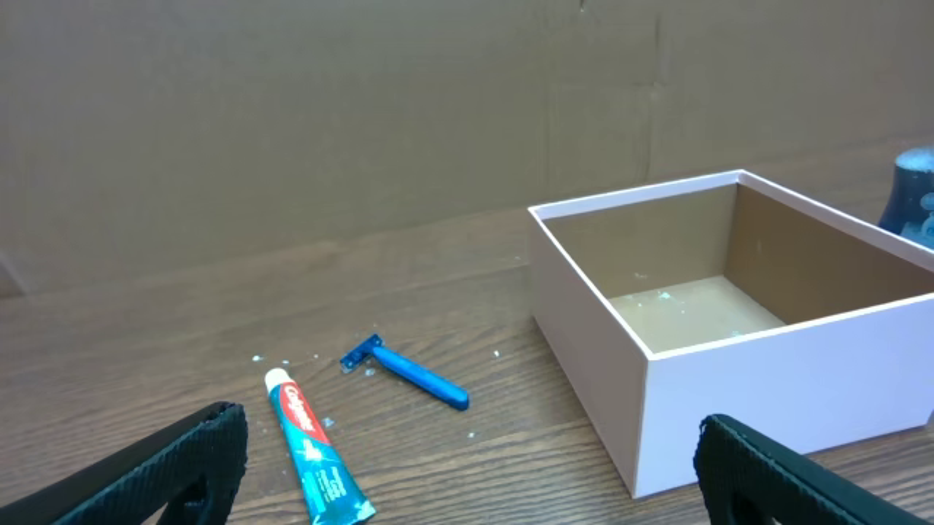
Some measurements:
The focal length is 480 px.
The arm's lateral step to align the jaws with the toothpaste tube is 7.3 cm to the left.
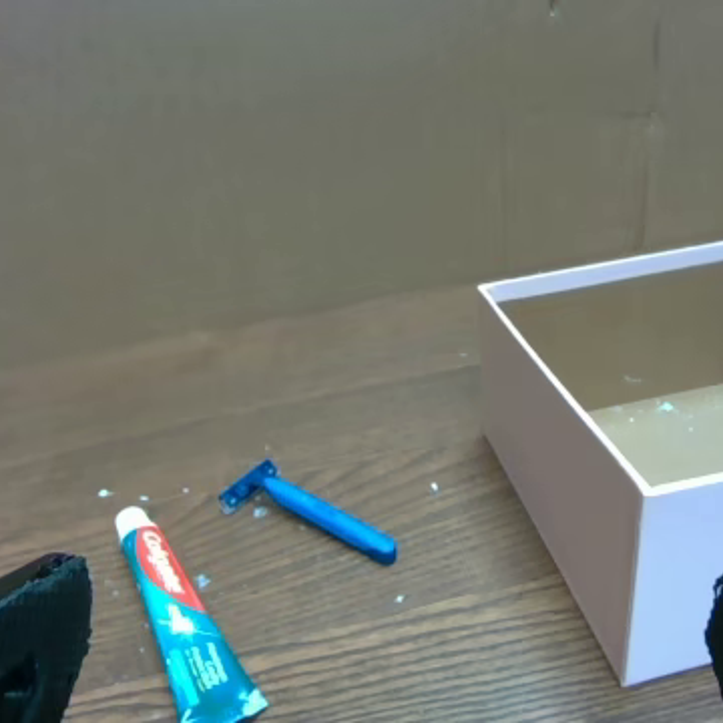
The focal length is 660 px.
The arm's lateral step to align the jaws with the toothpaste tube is 7.3 cm to the left.
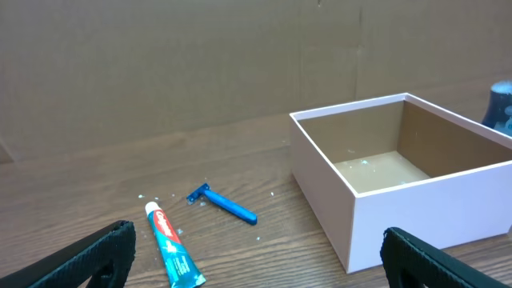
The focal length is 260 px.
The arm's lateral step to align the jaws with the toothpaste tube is 7.3 cm to the left.
